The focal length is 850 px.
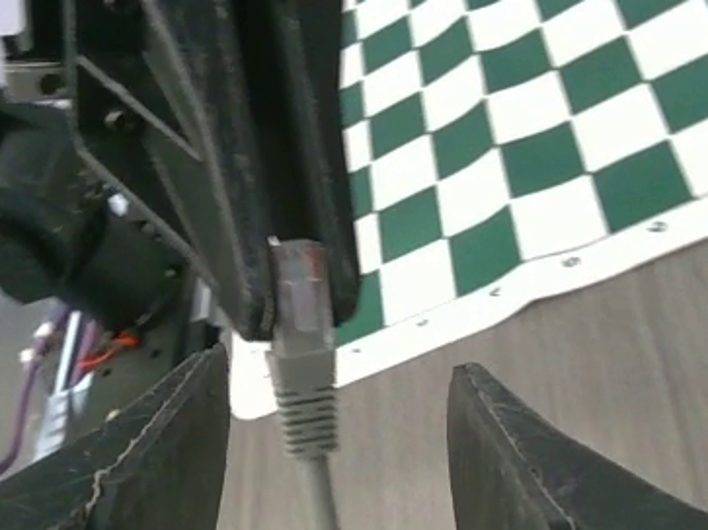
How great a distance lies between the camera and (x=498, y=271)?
379 millimetres

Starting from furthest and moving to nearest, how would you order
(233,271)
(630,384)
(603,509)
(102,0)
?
(630,384) > (102,0) > (233,271) > (603,509)

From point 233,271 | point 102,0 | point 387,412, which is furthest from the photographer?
point 387,412

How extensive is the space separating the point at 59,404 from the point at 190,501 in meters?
0.43

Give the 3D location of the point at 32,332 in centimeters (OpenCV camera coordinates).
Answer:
(-22.7, 4.7, 59.0)

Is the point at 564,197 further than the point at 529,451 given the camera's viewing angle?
Yes

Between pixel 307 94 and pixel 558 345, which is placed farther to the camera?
pixel 558 345

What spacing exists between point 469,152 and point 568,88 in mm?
57

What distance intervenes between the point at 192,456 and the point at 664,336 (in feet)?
0.81

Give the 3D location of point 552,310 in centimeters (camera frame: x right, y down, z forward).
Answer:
(8.3, 1.9, 35.4)

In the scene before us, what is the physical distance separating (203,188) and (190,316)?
0.33m

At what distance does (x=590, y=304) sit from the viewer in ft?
1.13

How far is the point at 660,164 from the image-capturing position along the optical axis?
35.8cm

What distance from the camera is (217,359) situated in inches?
5.57

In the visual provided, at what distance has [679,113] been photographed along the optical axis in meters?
0.37

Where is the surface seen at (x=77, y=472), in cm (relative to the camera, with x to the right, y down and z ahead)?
(-3.0, 2.2, 9.0)

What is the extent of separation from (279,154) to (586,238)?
0.712ft

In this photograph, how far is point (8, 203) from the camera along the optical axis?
1.339 feet

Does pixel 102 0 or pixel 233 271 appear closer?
pixel 233 271

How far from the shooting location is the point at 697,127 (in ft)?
1.17

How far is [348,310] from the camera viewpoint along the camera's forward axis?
0.17 meters

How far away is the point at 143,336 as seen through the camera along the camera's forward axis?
493 mm

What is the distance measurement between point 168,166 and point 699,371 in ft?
0.69
